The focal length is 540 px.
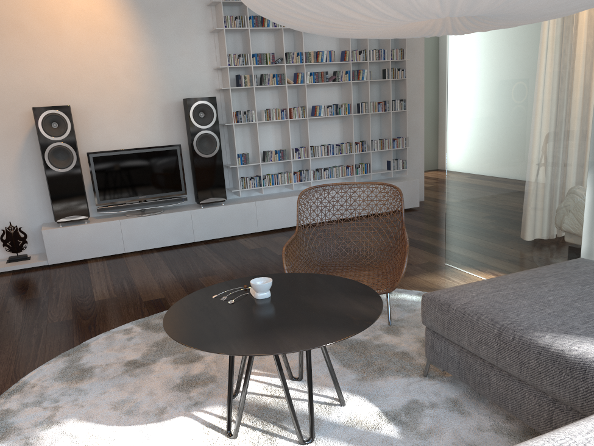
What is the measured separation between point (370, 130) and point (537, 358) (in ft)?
14.2

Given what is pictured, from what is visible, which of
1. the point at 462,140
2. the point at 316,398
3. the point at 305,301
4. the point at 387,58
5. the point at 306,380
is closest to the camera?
the point at 305,301

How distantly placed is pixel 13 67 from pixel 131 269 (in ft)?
6.48

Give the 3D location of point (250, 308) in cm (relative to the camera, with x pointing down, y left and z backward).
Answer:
(33, 18, -208)

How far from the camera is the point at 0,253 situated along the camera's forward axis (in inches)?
191

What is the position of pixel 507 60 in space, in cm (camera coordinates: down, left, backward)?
(-95, -123, -322)

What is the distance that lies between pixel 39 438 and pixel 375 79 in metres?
4.96

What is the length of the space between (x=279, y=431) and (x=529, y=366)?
37.1 inches

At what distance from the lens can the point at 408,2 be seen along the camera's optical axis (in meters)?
1.53

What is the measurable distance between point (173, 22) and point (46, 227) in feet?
7.13

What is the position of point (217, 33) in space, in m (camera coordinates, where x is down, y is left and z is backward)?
(-1.78, 0.75, -5.26)

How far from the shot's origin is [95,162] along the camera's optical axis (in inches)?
191

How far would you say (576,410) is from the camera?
163cm

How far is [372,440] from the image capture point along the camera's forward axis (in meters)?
1.93

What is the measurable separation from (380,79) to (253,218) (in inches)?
83.8

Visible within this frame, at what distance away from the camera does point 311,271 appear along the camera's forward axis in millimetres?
3368

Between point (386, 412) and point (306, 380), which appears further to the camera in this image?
point (306, 380)

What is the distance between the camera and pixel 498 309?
6.61ft

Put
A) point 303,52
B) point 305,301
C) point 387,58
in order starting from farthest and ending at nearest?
point 387,58 → point 303,52 → point 305,301

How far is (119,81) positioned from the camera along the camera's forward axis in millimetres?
5004

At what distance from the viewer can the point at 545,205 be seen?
308 cm

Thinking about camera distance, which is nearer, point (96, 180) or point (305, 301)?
point (305, 301)

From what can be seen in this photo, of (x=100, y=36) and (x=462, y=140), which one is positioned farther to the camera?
(x=100, y=36)
